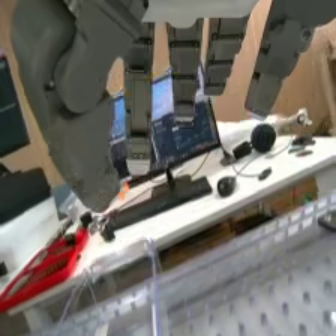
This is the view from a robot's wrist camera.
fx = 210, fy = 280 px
Depth to the spot at [246, 71], please. Reply in plain English.
The depth of the spot at [246, 71] is 249.9 centimeters.
The spot at [251, 51] or the spot at [30, 173]: which one is farther away from the camera? Reply in plain English.
Out of the spot at [251, 51] and the spot at [30, 173], the one further from the camera is the spot at [251, 51].
Say how far the spot at [246, 71] is from the spot at [134, 215]. Reply in plain English.
Going straight from the spot at [246, 71] to the spot at [134, 215] covers 226.0 centimeters.
Checking: how far is the spot at [320, 95] from my camera right now? Reply in plain English.
The spot at [320, 95] has a depth from the camera of 274.1 centimeters.
